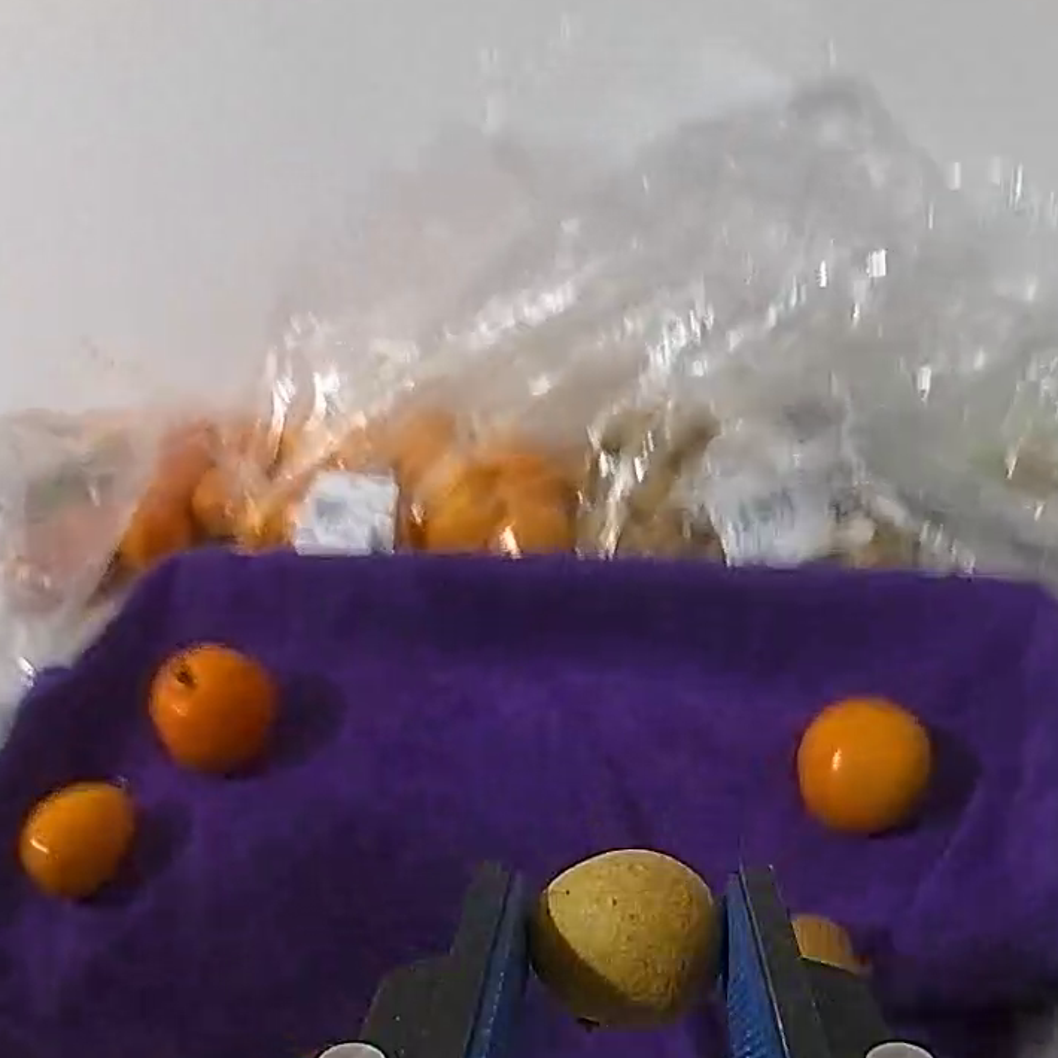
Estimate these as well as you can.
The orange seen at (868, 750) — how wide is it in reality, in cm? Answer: 3.4 cm
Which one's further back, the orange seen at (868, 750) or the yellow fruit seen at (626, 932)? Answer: the orange
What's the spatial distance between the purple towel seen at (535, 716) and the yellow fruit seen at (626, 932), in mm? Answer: 180 mm
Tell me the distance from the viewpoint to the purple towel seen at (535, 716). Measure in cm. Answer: 28.7 cm
